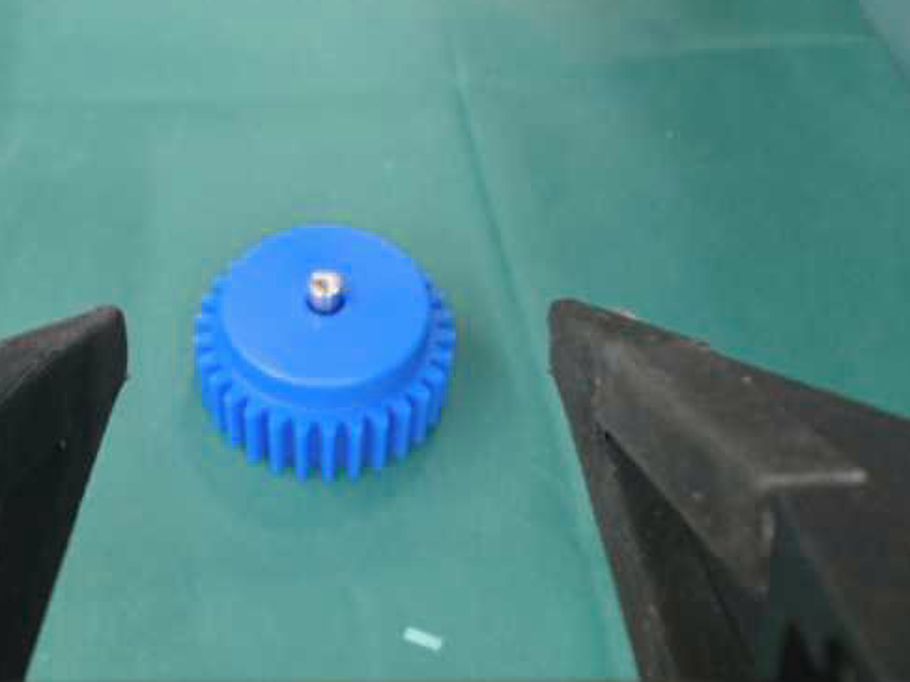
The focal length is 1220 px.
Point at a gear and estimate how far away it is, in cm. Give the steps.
Position in the image: (324, 350)
Edge pixels: (195, 354), (453, 354)
Size in pixels = 453 − 195 = 258 px
Real size ≈ 8.7 cm
Depth = focal length × real size ÷ size in pixels = 1220 × 8.7 ÷ 258 = 41.1 cm
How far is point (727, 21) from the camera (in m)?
0.569
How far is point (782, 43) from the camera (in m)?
0.559
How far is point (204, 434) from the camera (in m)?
0.415
